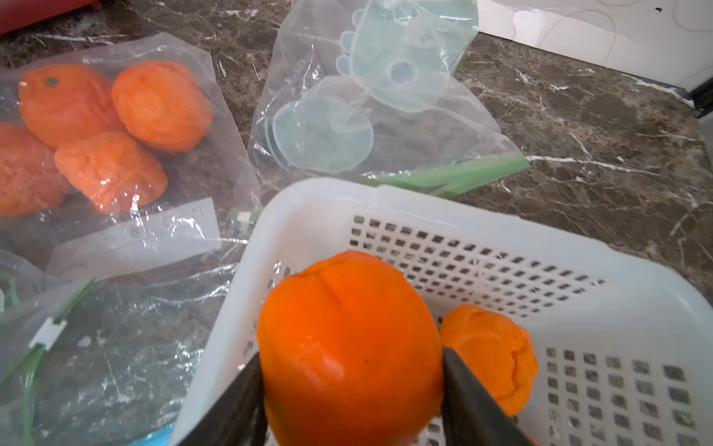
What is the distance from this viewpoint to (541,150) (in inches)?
12.05

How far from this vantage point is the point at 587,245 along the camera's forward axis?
0.496 feet

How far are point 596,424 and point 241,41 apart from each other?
19.50 inches

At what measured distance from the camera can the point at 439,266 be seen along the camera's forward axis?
187mm

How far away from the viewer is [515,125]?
0.317 meters

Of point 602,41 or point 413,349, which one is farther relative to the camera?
point 602,41

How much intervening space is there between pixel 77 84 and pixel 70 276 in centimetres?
15.5

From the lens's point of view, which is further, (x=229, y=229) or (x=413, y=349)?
(x=229, y=229)

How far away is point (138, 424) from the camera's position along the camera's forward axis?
0.188 metres

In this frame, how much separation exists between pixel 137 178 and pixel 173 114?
60mm

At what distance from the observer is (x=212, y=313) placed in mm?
217

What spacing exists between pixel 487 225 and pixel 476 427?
0.374 feet

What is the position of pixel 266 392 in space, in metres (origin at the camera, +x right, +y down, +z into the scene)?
(-0.028, 0.051, 0.079)

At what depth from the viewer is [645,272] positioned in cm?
14.7

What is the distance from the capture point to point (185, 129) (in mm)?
232

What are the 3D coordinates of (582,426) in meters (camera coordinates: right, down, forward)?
(0.155, 0.131, 0.170)

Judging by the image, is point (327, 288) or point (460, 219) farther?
point (460, 219)

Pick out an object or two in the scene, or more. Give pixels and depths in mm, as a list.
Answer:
- white basket (347, 200): 157 mm
- orange (347, 308): 77 mm
